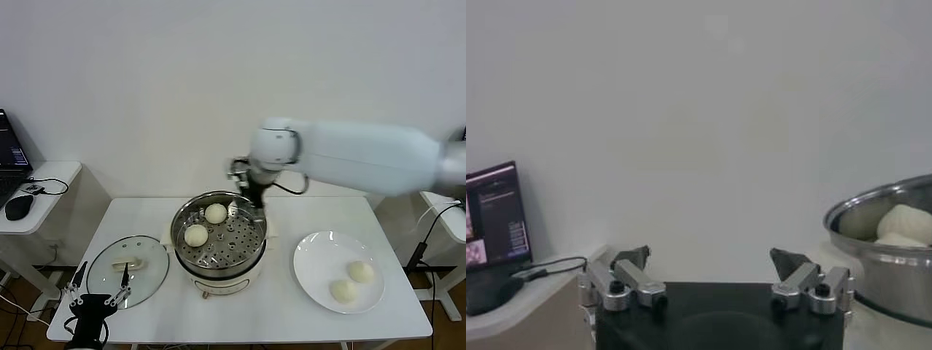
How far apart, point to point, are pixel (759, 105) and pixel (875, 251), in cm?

47.5

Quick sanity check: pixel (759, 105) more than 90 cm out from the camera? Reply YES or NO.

NO.

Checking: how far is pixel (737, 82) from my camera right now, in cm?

71.3

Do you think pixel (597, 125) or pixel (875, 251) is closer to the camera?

pixel (875, 251)

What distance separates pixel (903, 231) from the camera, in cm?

40.6

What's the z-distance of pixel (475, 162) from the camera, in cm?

82.7

